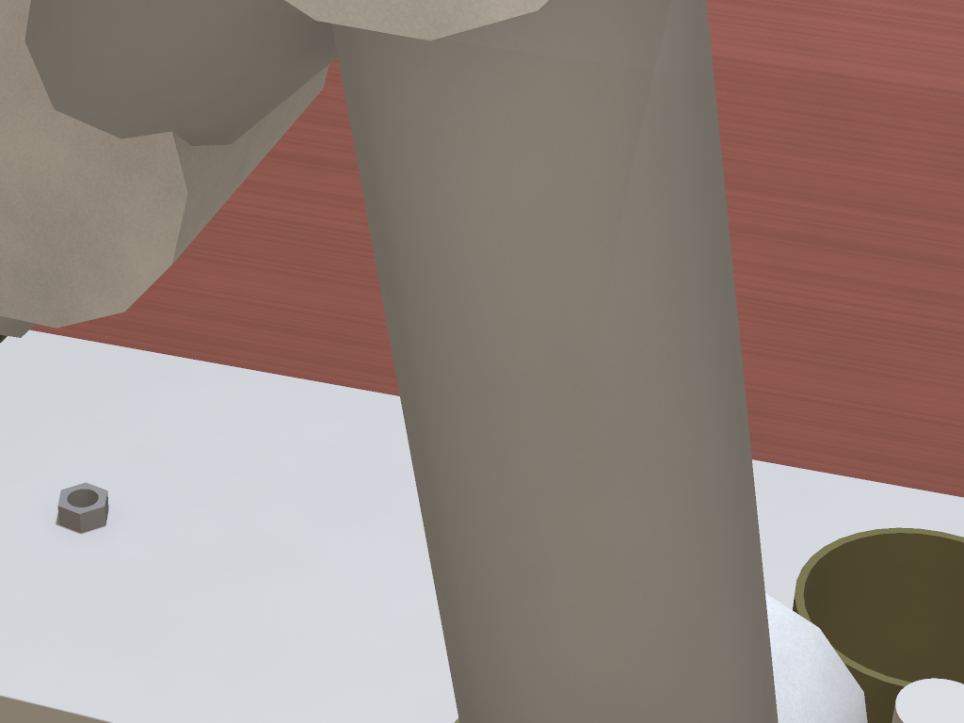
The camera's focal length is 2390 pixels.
[request] From where this photo was taken, how far away is the nut at <83, 507>? Give it in centimeters.
[reply] 98.4 cm
[request] I'm wondering how far the spot at pixel <886, 292> is from the nut at <83, 507>. Give it in centimeters.
[reply] 40.4 cm
[request] Tell me the distance from the viewpoint to the spot at pixel <944, 602>. Give it in centimeters.
[reply] 85.5 cm
